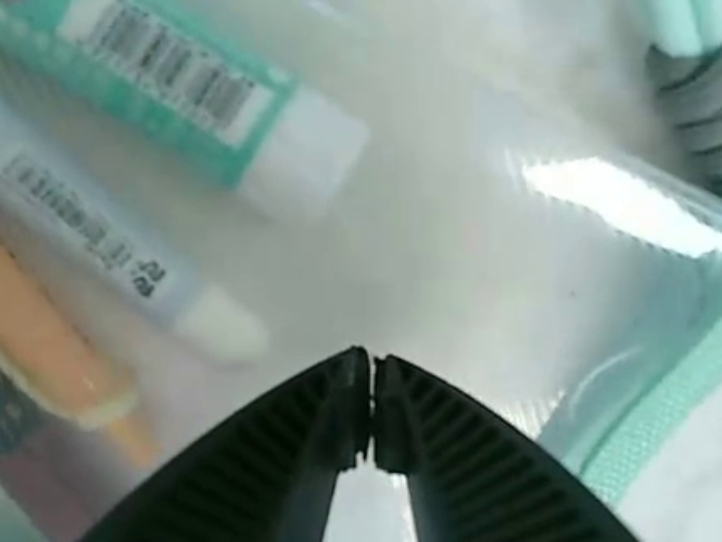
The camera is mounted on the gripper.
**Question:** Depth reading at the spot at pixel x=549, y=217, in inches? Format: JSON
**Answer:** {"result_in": 6.0}

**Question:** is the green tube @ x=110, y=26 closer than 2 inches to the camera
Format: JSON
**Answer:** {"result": false}

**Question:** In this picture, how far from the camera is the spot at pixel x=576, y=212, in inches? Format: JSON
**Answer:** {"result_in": 6.0}

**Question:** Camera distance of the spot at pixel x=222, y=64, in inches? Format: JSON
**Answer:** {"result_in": 4.9}

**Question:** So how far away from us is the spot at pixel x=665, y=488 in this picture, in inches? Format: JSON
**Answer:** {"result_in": 6.4}

